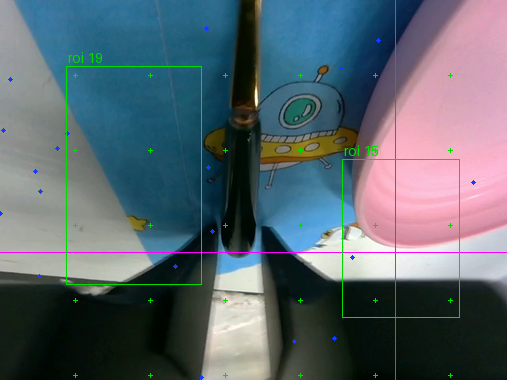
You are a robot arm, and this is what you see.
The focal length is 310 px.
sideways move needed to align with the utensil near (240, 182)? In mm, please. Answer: Right by 2 mm.
